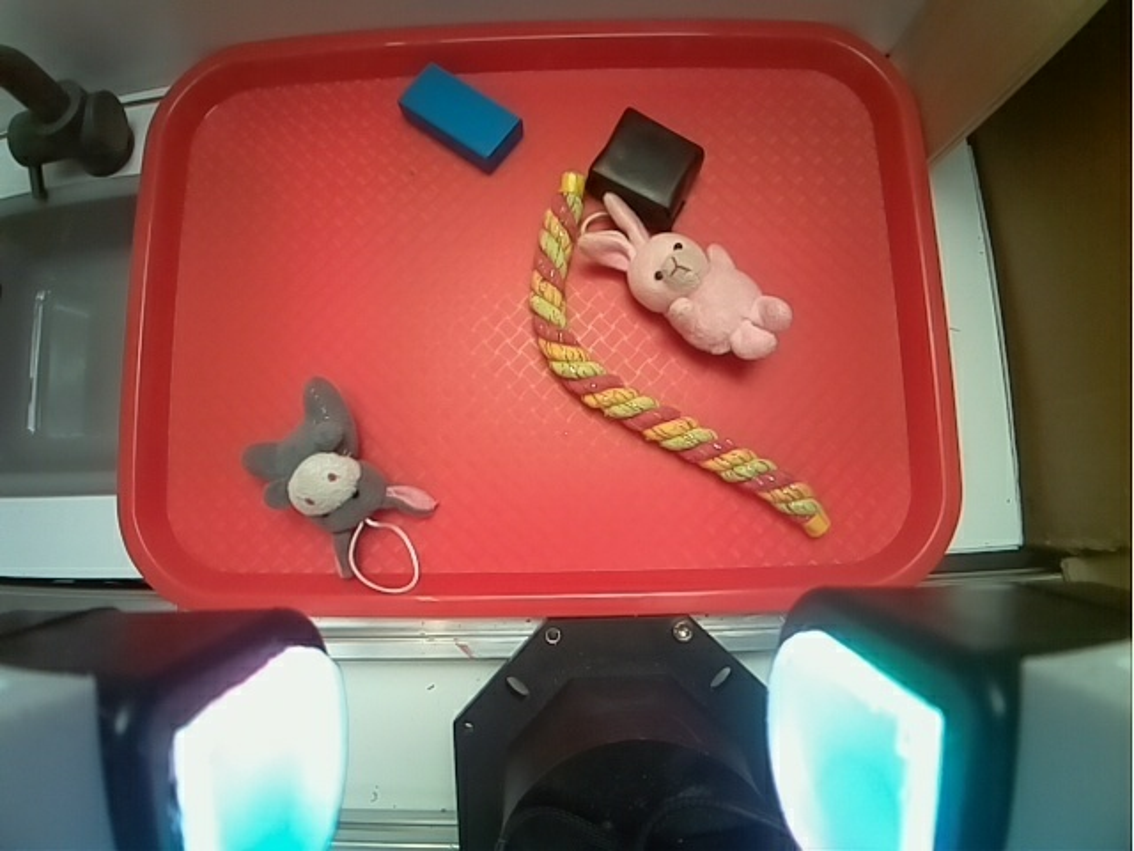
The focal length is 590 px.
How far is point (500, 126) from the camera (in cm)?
30.4
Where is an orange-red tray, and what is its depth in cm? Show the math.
Location: (745, 550)
Opposite edges: (130, 329), (941, 311)
Size in pixels = √((941 − 130)² + (329 − 311)²) = 811 px
Physical size ≈ 42.1 cm
Depth = focal length × physical size ÷ size in pixels = 590 × 42.1 ÷ 811 = 30.6 cm
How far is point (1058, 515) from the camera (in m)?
0.28
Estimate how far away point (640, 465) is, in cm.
29.4
